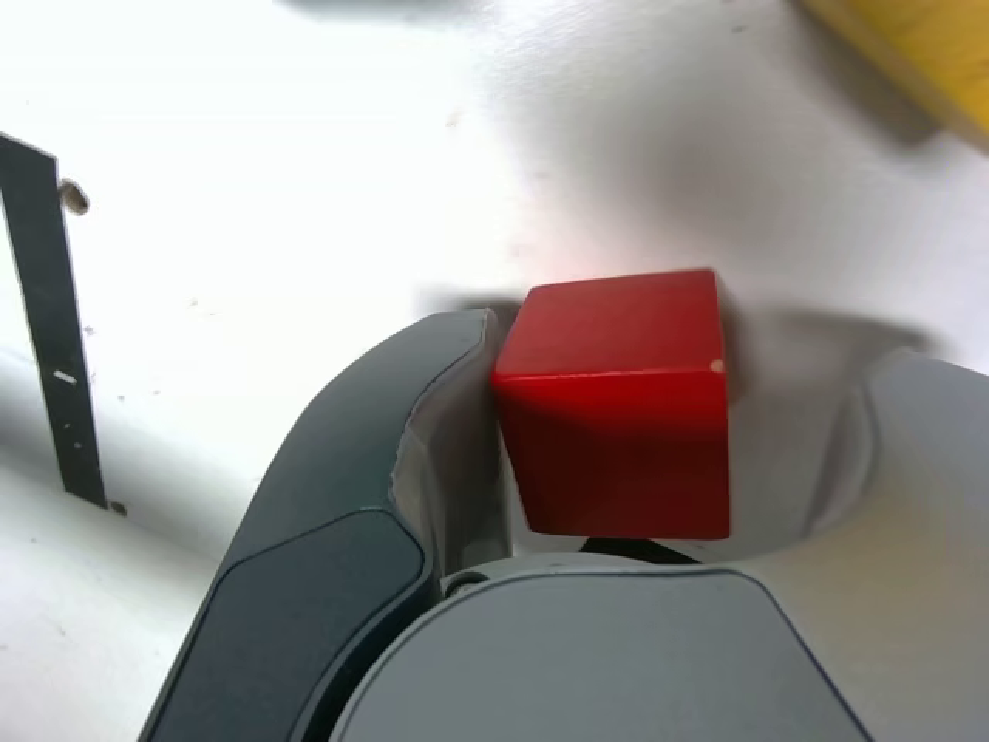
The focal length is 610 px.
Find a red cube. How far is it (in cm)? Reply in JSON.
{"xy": [618, 404], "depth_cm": 10.3}
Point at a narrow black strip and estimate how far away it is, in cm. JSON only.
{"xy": [54, 325], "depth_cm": 19.0}
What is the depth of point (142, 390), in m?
0.197
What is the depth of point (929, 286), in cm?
11.7
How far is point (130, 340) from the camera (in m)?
0.185
